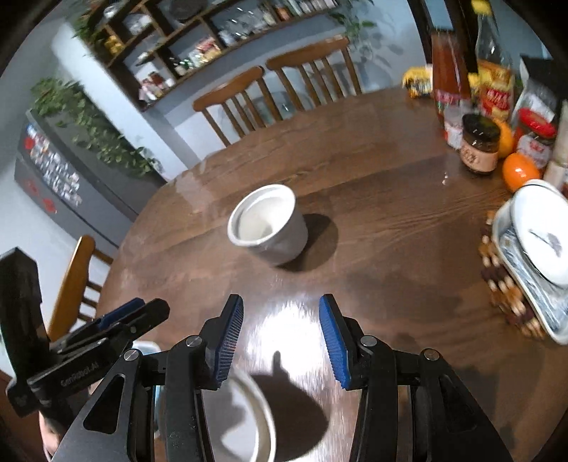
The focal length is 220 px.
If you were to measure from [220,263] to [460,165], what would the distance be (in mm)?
379

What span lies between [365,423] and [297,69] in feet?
4.235

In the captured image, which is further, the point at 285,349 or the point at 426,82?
the point at 426,82

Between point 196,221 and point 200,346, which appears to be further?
point 196,221

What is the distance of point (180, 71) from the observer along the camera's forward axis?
0.830 m

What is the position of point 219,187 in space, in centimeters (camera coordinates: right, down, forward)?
(-13.6, -12.1, 44.8)

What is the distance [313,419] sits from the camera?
150 millimetres

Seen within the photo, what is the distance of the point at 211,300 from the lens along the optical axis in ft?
0.925

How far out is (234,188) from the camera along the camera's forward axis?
0.415 m

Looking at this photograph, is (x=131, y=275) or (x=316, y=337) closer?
(x=316, y=337)

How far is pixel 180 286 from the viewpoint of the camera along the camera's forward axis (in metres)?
0.328

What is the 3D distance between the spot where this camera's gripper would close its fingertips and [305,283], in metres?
0.110

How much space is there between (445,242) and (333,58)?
3.952ft

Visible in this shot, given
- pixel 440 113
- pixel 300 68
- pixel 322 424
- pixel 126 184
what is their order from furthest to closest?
pixel 126 184 > pixel 300 68 > pixel 440 113 > pixel 322 424

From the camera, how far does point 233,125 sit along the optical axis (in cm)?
107.3

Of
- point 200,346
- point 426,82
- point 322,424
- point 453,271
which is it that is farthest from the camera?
point 426,82

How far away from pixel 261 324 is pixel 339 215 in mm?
159

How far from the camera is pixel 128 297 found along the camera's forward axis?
39.9cm

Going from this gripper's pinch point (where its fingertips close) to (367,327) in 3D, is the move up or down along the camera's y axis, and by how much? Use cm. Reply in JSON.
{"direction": "down", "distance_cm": 4.1}

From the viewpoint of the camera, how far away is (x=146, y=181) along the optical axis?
1.282 m

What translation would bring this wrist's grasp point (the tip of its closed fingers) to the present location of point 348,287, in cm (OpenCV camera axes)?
(6.5, 0.8, 8.2)

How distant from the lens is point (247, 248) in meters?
0.222

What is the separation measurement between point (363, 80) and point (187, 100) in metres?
1.091

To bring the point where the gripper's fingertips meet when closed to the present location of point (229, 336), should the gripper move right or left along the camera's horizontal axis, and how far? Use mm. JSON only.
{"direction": "left", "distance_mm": 25}

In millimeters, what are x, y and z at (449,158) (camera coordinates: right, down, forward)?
(239, -122, 229)

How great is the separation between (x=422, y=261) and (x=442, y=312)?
57mm

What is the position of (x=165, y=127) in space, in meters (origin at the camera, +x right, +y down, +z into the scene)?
(-0.787, -0.787, 1.175)
